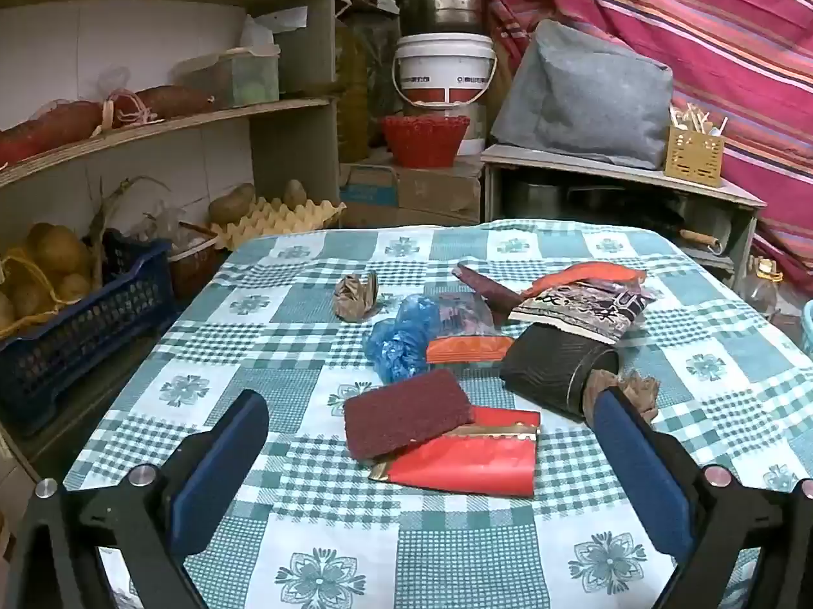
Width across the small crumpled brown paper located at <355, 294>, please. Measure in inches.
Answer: Looks like 1.8 inches.
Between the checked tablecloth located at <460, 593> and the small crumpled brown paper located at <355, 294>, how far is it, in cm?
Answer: That's roughly 28.9 centimeters.
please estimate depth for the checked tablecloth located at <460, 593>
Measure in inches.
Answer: That's 6.2 inches.
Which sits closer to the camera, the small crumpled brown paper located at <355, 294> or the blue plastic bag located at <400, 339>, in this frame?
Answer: I'd say the blue plastic bag.
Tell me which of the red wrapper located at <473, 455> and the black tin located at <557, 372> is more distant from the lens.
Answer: The more distant is the black tin.
